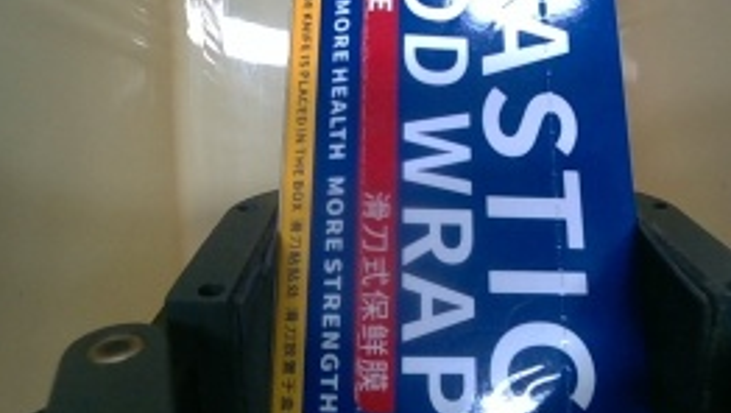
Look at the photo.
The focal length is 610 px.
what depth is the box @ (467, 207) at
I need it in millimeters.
Roughly 89 millimeters from the viewpoint.
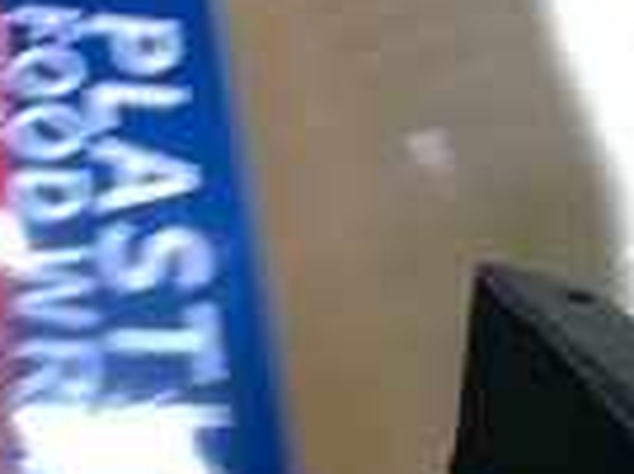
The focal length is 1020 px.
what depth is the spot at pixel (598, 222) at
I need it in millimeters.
Roughly 140 millimeters from the viewpoint.
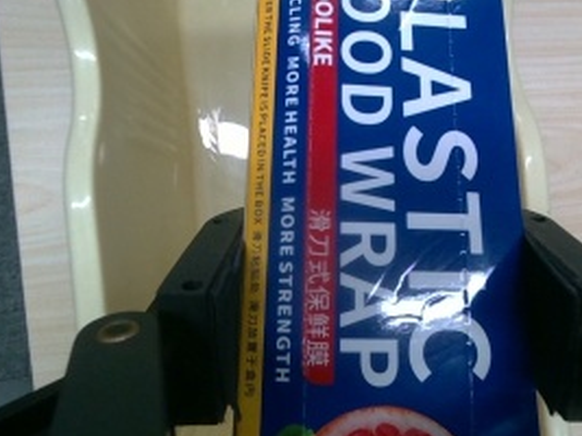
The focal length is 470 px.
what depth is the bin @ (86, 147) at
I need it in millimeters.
Roughly 167 millimeters from the viewpoint.
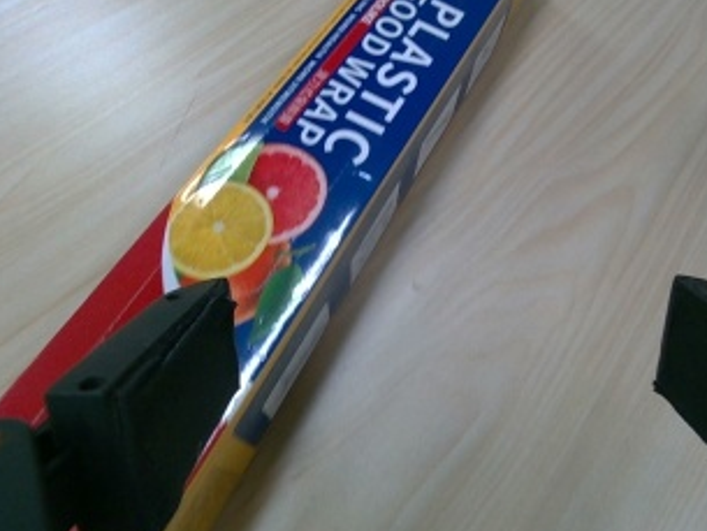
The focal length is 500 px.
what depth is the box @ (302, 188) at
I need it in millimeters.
Roughly 150 millimeters from the viewpoint.
